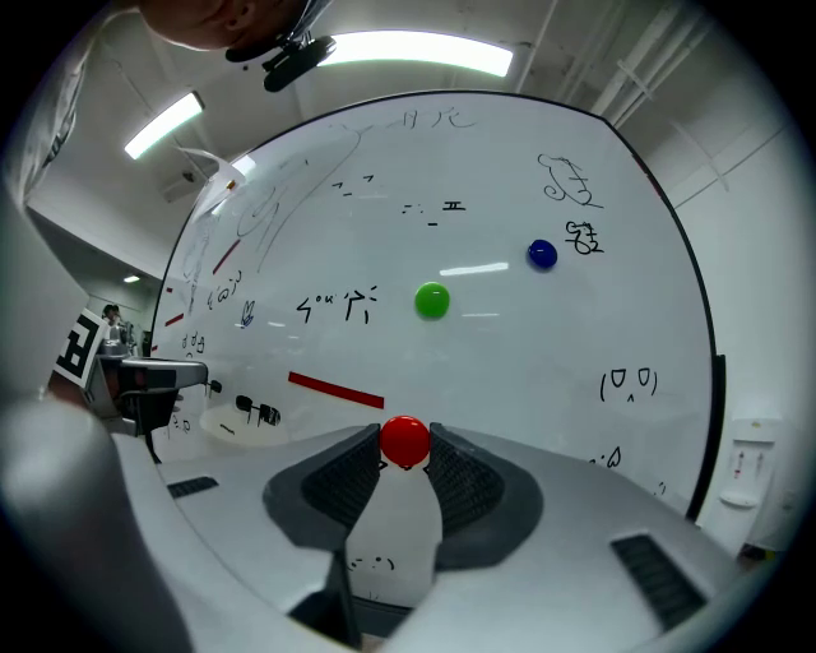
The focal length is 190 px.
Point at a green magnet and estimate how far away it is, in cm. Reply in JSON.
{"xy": [434, 300], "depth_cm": 15.9}
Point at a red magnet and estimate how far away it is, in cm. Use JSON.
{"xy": [404, 441], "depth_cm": 10.4}
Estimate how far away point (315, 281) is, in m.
0.193
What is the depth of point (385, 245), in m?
0.187
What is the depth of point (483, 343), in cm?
15.3
